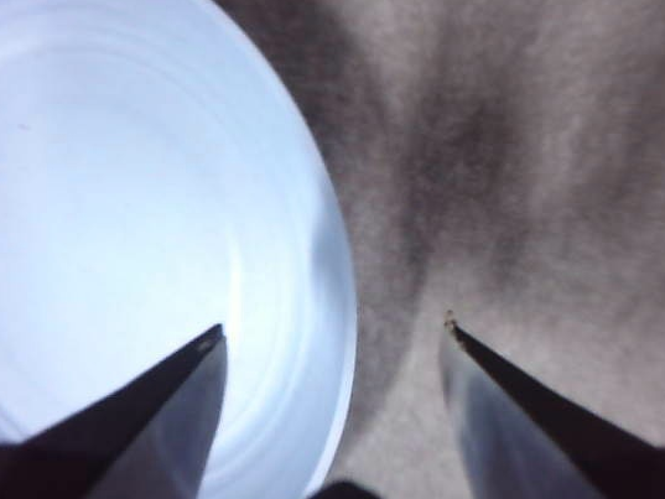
Operator: I'd like to know which is nearer the camera: the surface at 538,429 or the surface at 250,154. Tell me briefly.
Robot: The surface at 538,429 is nearer.
Operator: Where in the image do you see a blue plate, and how far from the camera (in metres)?
Robot: 77,183, 0.18 m
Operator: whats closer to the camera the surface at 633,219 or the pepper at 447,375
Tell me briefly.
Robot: I don't see any pepper in this image.
Operator: From where this photo was taken, how far away is the surface at 14,82? No need to be exact. Tell me briefly.
Robot: Around 0.18 m.
